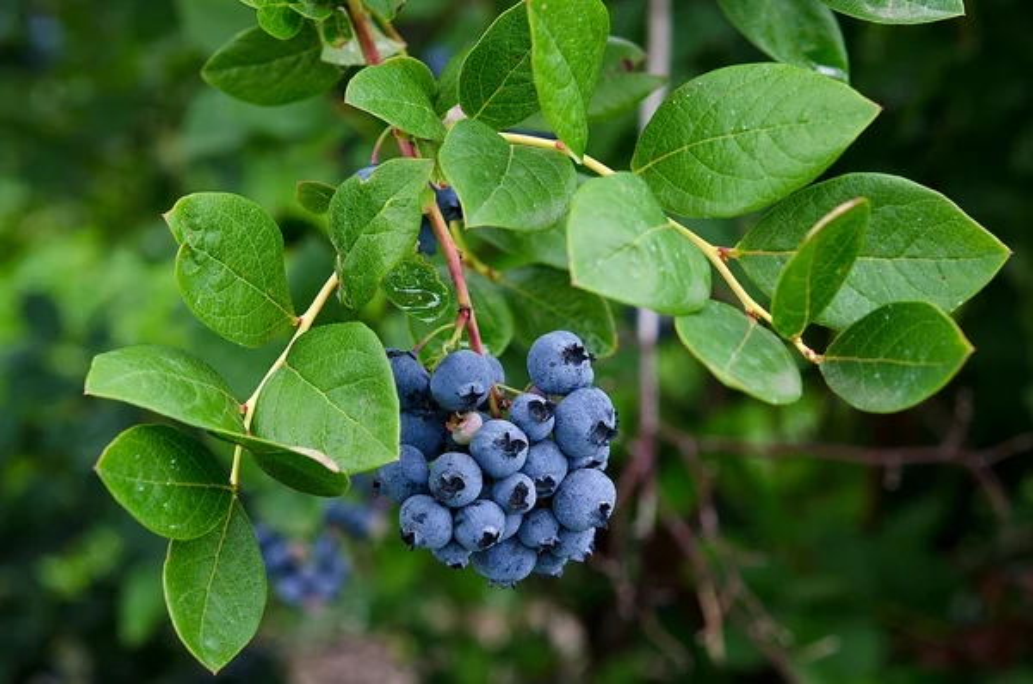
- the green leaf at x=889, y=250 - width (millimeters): 27
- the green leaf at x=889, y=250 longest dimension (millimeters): 54
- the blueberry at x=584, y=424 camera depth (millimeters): 326
